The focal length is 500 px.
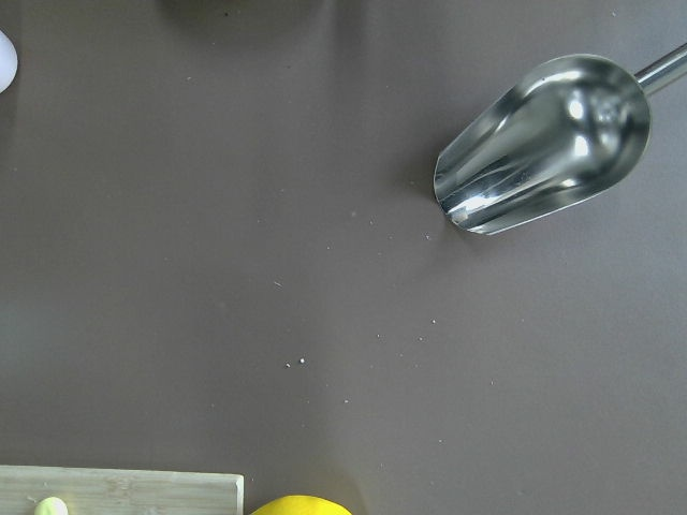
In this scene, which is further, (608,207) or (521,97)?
(608,207)

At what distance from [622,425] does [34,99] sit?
0.513 meters

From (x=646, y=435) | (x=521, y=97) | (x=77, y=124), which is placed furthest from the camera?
(x=77, y=124)

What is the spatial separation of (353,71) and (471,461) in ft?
1.011

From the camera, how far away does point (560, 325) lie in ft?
1.213

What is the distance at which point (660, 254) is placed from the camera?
371mm

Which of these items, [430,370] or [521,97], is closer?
[521,97]

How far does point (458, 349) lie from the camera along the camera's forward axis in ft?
1.215

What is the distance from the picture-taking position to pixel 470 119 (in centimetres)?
38.0

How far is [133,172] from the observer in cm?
38.4

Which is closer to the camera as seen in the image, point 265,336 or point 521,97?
point 521,97

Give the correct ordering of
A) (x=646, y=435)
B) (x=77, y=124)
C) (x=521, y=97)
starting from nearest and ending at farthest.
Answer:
(x=521, y=97), (x=646, y=435), (x=77, y=124)

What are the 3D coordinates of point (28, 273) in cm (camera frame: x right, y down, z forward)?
(-24.3, 1.3, 38.1)

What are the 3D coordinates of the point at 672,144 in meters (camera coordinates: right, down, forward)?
(0.249, -0.085, 0.375)

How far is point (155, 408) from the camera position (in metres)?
0.373

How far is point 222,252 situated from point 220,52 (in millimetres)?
158

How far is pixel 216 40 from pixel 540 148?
258 mm

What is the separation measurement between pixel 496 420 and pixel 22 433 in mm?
357

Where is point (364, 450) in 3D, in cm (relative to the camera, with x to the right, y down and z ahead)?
(1.4, 14.4, 36.8)

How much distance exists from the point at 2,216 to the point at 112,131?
0.352ft

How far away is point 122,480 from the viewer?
361mm

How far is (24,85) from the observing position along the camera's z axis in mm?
391

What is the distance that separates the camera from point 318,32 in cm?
38.7
